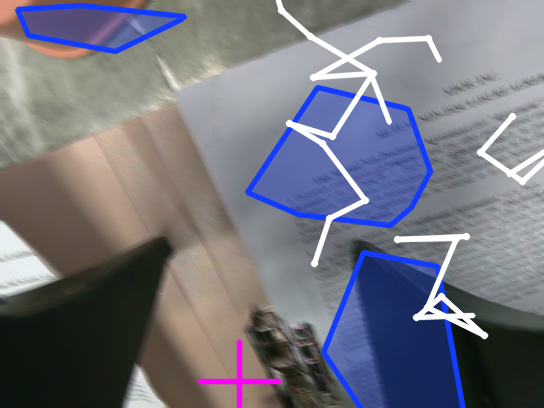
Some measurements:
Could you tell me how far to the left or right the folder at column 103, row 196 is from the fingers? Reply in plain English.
Around 6.6 cm left.
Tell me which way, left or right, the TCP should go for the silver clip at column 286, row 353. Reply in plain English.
Hmm, right.
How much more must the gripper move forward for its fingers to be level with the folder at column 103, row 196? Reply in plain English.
About 1.1 cm, forward only.
